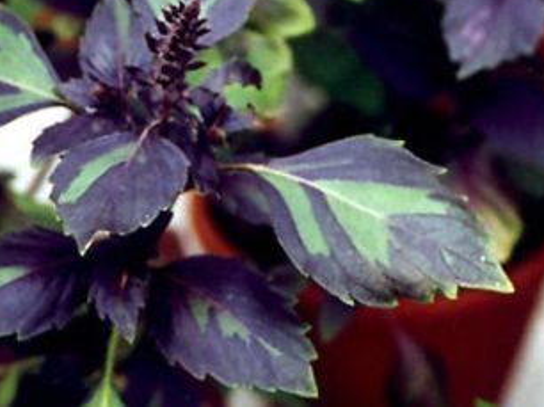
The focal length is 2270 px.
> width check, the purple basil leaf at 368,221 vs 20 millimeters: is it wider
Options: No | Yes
Yes
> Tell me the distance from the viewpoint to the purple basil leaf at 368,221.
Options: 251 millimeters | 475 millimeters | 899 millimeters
475 millimeters
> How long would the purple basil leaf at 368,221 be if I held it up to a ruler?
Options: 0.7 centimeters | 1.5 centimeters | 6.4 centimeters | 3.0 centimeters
6.4 centimeters
